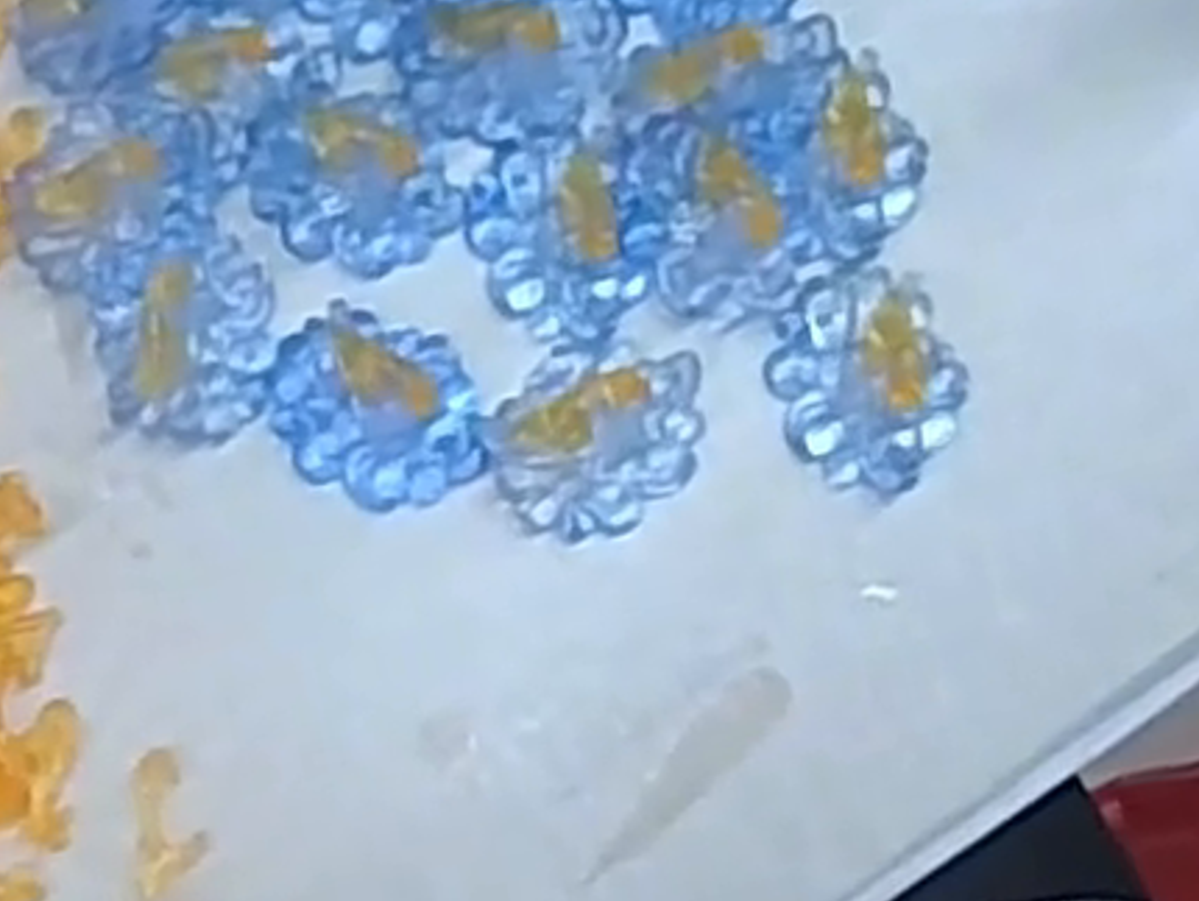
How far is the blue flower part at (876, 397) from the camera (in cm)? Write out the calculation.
Edges: (881, 269), (882, 497)
Real span ~ 3.8 cm
Apparent span = sqrt((882 - 881)**2 + (497 - 269)**2) = 228 px
Focal length ~ 1950 px
Depth = focal length * real span / apparent span = 1950 * 3.8 / 228 = 32.5 cm
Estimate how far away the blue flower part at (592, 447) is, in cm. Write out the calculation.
Edges: (484, 429), (702, 429)
Real span ~ 3.7 cm
Apparent span = 702 - 484 = 218 px
Depth = focal length * real span / apparent span = 1950 * 3.7 / 218 = 33.1 cm
